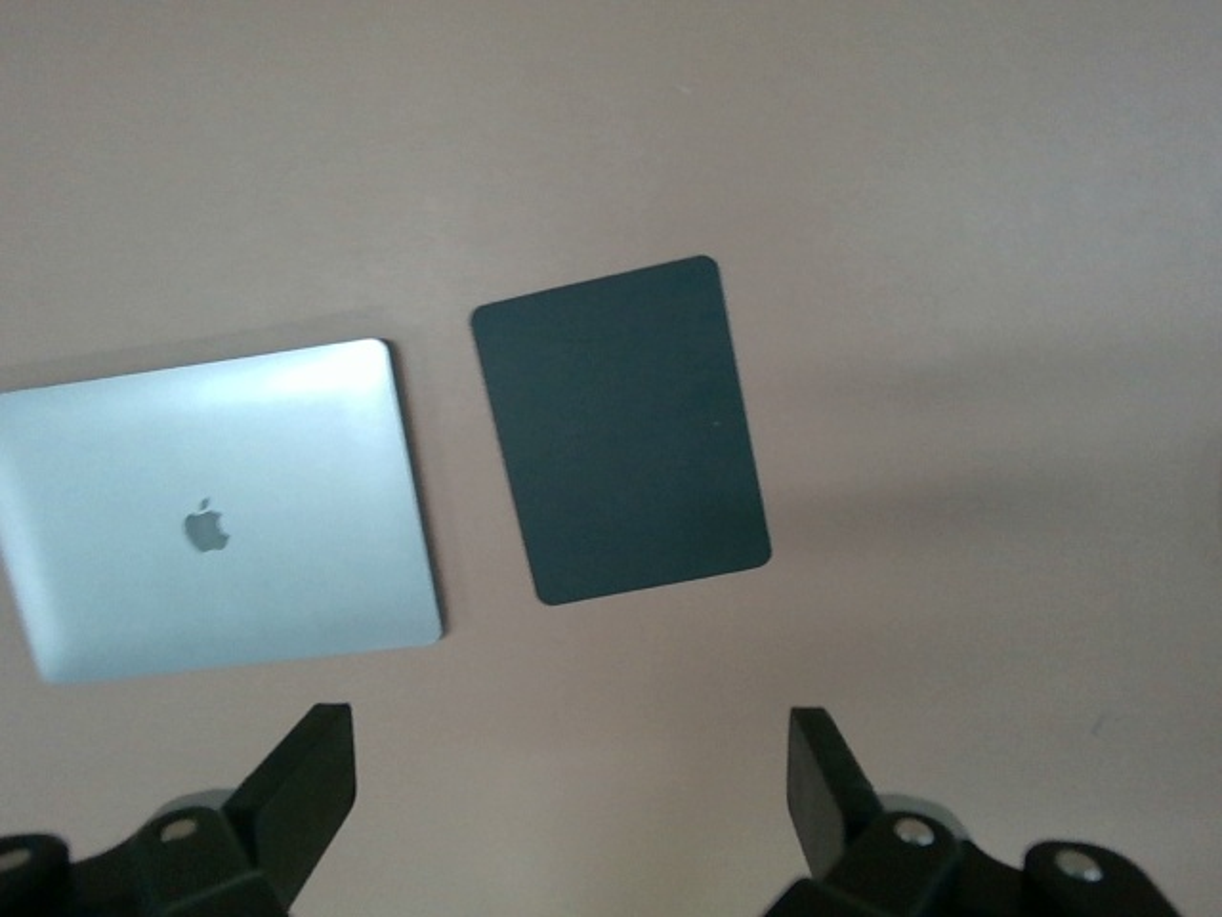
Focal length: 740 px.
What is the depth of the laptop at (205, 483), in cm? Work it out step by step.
Physical size ≈ 21.2 cm
Endpoints: (188, 367), (232, 664)
Size in pixels = √((232 - 188)² + (664 - 367)²) = 300 px
Distance = focal length × physical size / size in pixels = 740 × 21.2 / 300 = 52.3 cm
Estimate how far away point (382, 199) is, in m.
0.473
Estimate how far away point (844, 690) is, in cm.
51.8
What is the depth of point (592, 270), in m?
0.474
